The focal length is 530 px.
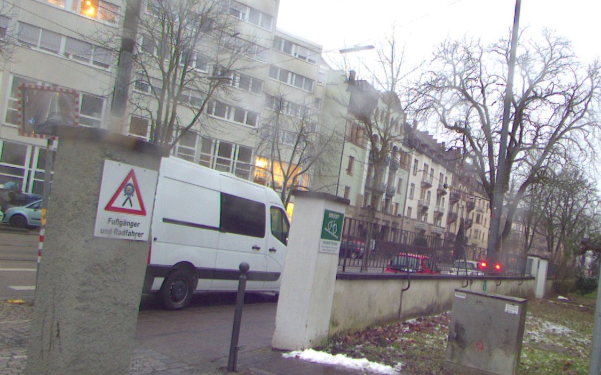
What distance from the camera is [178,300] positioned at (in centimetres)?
886

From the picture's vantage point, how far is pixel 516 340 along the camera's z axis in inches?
212

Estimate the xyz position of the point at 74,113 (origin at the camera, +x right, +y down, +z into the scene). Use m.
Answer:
(-3.02, -0.95, 7.69)

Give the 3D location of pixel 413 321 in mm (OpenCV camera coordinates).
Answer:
(2011, 2314, 9070)

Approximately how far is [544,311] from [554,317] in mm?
1197

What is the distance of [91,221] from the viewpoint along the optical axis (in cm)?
381

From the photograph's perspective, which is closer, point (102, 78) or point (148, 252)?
point (148, 252)

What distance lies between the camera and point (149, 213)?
13.6ft

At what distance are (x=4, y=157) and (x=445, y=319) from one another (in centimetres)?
3518

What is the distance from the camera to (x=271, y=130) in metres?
42.8

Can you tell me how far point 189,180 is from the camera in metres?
9.13

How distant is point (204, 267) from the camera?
930cm

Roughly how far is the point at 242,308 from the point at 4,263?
5.74m

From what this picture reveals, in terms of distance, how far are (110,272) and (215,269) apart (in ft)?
18.9

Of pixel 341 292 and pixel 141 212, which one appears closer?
pixel 141 212

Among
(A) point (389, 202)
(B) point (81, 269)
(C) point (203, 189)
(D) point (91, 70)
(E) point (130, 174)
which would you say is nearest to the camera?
(B) point (81, 269)

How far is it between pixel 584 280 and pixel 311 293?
26065 mm

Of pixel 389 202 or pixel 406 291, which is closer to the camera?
pixel 406 291

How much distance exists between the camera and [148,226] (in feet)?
13.6

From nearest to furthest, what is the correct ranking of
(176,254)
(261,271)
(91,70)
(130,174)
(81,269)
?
(81,269), (130,174), (176,254), (261,271), (91,70)

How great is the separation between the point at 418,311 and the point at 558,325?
443cm

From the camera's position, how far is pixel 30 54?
3386 centimetres

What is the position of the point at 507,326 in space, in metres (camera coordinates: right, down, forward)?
(2.28, 1.48, 5.49)
